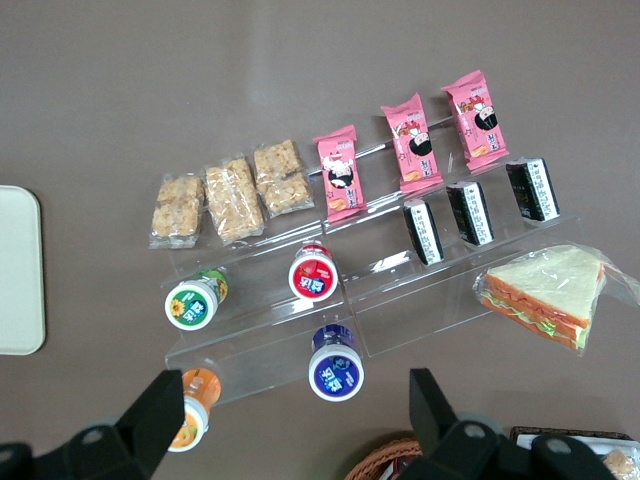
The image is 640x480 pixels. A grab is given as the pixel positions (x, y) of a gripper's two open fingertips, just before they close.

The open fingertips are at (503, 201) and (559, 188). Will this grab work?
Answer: Yes

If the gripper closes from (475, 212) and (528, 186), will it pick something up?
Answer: No

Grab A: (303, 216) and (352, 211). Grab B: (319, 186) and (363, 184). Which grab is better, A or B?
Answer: B

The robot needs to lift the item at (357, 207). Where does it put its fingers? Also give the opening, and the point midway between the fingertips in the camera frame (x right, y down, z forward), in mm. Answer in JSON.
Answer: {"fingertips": [[316, 182], [363, 173]], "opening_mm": 67, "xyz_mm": [22, -89, 548]}

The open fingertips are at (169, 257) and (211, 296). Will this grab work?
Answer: No

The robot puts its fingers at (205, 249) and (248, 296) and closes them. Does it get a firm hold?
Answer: No

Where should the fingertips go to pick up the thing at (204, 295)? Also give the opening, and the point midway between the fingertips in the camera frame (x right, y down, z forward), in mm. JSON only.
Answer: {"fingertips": [[175, 277], [219, 322]], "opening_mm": 75, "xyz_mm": [-153, 72, 464]}

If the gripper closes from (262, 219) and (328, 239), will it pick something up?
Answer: No

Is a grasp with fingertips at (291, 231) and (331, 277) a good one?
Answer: No

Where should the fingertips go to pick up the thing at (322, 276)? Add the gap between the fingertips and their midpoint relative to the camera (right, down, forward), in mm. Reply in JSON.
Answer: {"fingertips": [[283, 269], [344, 274]], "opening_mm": 73, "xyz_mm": [-13, 38, 462]}

